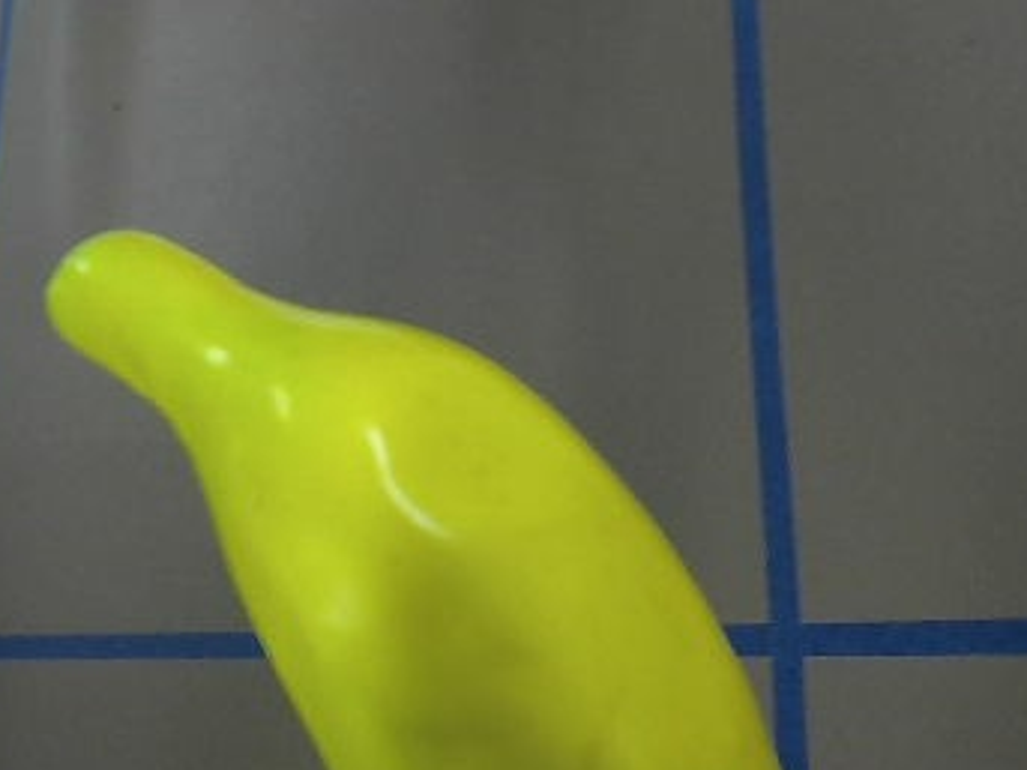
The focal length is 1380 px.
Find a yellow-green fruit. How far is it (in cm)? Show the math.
Pixel: (513, 678)
Edge pixels: (303, 717), (664, 536)
Span in the image = √((664 − 303)² + (717 − 536)²) = 404 px
Real span ≈ 3.7 cm
Depth = focal length × real span ÷ span in the image = 1380 × 3.7 ÷ 404 = 12.6 cm
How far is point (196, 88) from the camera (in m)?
0.626
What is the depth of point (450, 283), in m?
0.524
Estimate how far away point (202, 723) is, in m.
0.532
